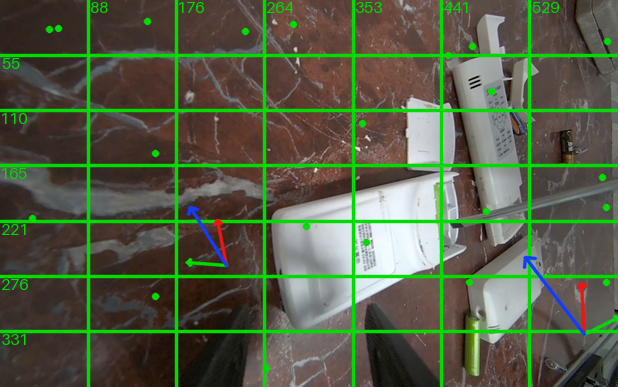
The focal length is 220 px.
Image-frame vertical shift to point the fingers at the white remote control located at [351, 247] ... up
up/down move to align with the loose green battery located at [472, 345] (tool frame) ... down: 0.10 m
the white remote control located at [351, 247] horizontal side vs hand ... right
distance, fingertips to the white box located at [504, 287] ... 0.20 m
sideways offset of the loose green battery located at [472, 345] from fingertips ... right: 0.14 m
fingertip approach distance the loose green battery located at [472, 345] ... 0.05 m
